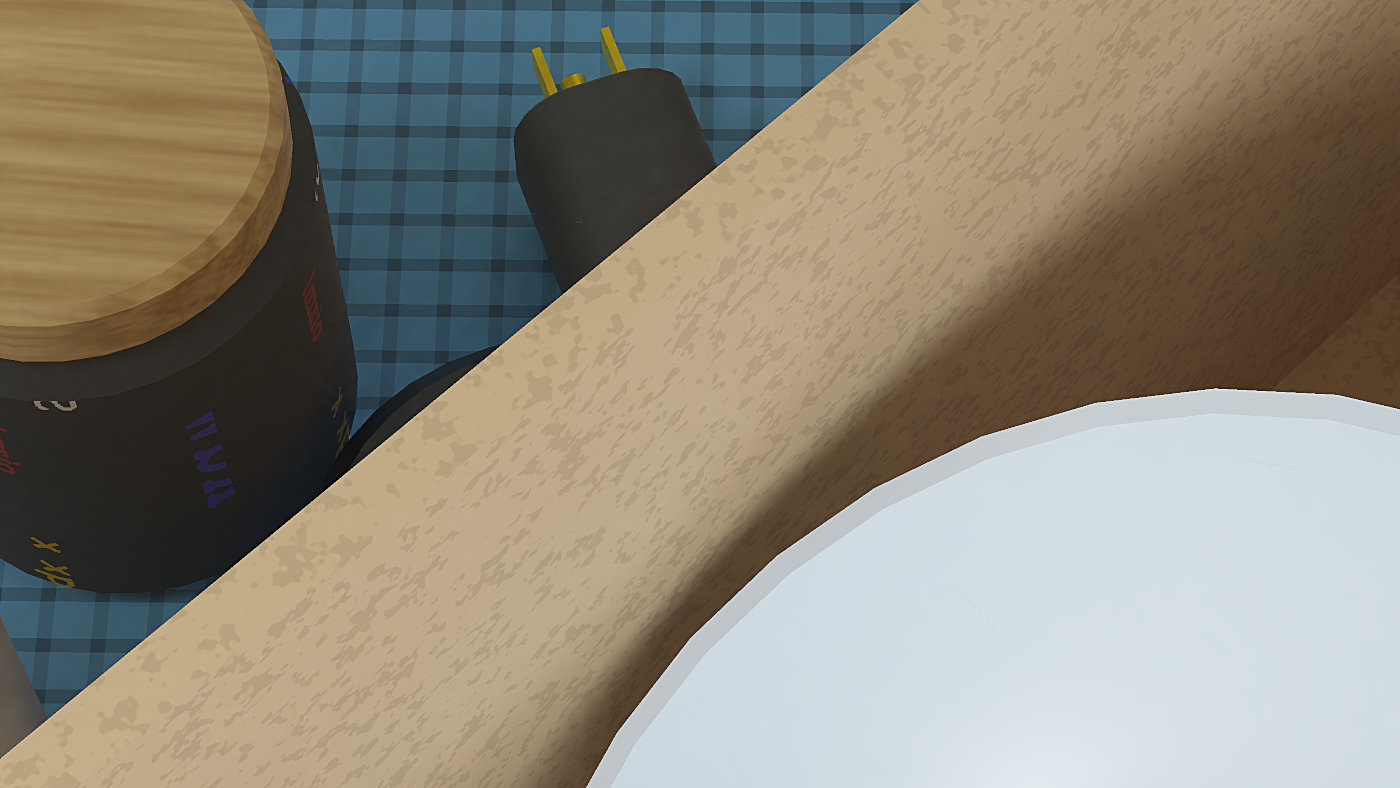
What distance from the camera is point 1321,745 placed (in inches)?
15.97

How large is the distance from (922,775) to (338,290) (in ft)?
0.56

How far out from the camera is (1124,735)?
16.31 inches

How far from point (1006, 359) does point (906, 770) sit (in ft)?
0.21

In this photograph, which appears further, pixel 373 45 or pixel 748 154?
pixel 373 45

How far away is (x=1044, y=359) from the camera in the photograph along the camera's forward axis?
1.522 ft

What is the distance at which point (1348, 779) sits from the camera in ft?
1.33

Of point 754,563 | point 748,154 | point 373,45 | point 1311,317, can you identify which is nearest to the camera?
point 748,154

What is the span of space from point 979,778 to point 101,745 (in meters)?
0.13

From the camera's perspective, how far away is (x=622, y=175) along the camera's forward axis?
1.852ft

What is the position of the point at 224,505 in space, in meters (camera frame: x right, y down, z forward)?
(-0.077, 0.018, 0.543)

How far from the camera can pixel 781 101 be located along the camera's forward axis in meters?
0.61

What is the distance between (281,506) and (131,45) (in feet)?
0.30

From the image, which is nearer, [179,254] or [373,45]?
[179,254]

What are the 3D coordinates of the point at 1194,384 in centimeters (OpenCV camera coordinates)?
(7.9, -0.2, 53.8)

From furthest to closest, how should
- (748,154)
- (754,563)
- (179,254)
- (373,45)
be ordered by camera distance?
(373,45) → (179,254) → (754,563) → (748,154)

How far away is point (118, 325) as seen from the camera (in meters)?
0.49

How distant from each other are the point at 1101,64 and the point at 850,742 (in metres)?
0.09

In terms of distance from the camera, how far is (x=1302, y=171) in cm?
49.7

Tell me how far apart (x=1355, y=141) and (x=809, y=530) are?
123 millimetres

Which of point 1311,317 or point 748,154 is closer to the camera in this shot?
point 748,154

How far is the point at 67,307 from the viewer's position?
0.48 metres

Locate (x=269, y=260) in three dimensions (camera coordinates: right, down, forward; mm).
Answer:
(-65, -20, 505)
